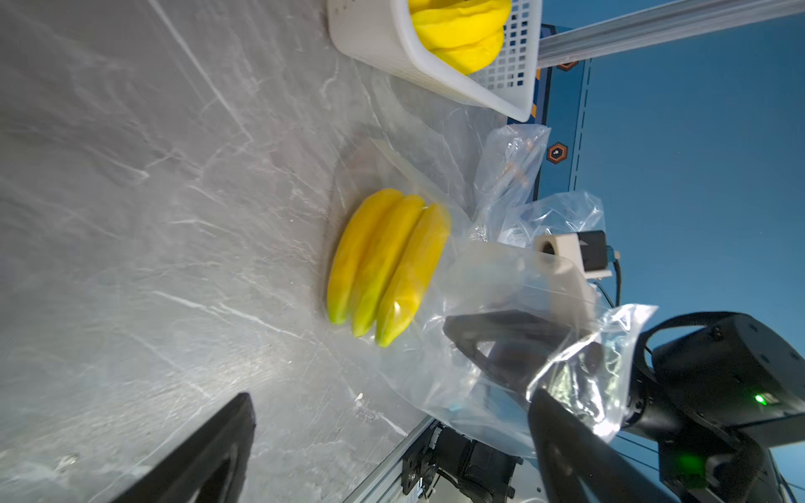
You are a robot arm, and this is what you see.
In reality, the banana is 1.2 in wide.
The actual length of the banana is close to 5.2 in.
